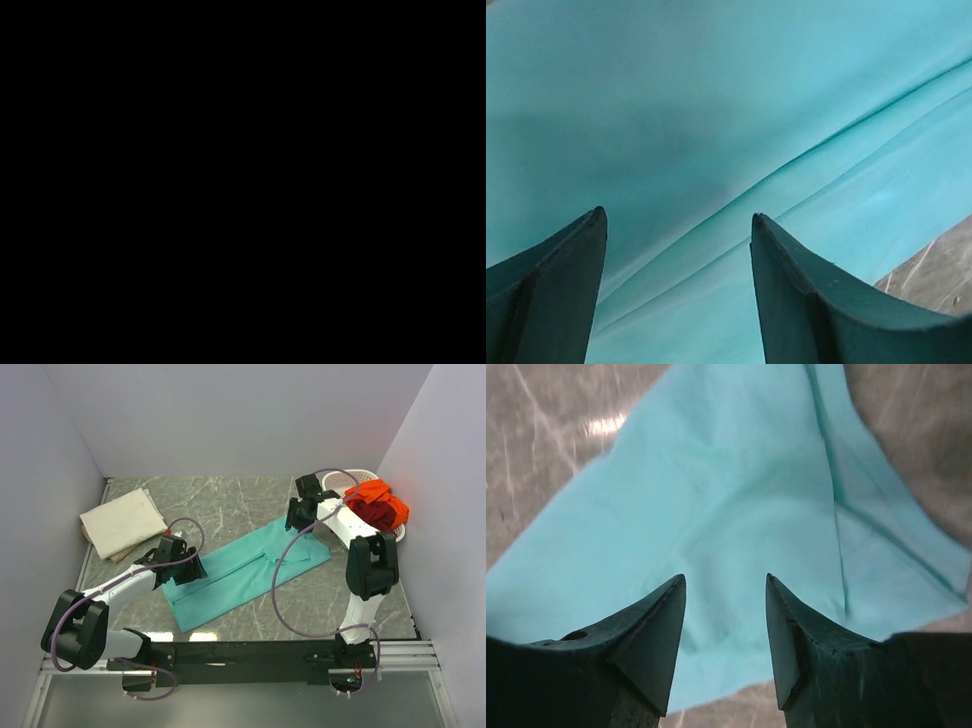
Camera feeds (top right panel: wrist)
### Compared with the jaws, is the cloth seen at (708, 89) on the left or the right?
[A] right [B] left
[A] right

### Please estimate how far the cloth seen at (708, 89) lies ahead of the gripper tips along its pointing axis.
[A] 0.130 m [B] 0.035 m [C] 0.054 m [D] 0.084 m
[C] 0.054 m

